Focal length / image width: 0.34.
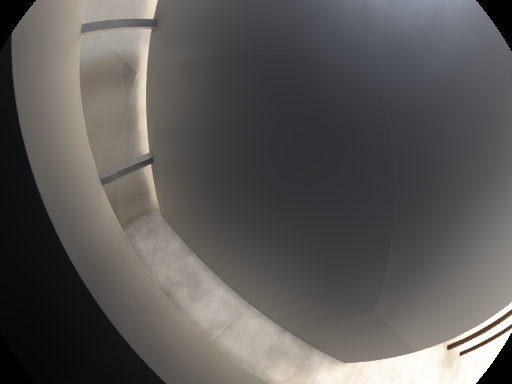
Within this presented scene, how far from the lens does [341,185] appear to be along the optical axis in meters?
0.24

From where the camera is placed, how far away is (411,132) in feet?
0.48

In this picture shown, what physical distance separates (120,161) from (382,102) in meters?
0.89

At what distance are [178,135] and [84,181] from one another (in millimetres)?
469

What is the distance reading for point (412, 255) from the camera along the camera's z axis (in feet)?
0.63

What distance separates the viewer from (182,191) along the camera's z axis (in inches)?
22.79

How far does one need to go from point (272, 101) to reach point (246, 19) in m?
0.17

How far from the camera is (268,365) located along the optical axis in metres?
0.47

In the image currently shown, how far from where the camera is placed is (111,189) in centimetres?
63.5

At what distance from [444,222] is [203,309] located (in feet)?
2.71

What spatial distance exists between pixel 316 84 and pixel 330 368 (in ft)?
3.35

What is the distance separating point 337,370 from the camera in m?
0.45

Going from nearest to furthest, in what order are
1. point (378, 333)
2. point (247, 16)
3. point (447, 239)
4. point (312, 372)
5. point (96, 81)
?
point (447, 239) < point (247, 16) < point (378, 333) < point (96, 81) < point (312, 372)

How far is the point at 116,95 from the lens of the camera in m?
0.44

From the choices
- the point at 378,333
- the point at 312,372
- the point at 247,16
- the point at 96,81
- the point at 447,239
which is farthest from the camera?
the point at 312,372

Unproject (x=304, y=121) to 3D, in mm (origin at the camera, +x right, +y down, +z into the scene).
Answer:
(70, -101, 233)

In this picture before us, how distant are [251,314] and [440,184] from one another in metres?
0.79

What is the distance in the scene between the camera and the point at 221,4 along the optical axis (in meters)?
0.20

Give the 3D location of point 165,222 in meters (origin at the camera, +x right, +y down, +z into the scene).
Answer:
(-0.516, 0.174, 0.902)

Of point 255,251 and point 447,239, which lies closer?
point 447,239

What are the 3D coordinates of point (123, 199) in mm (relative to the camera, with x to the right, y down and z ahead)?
(-677, 38, 722)

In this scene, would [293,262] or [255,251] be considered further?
[255,251]

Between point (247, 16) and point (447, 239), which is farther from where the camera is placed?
point (247, 16)
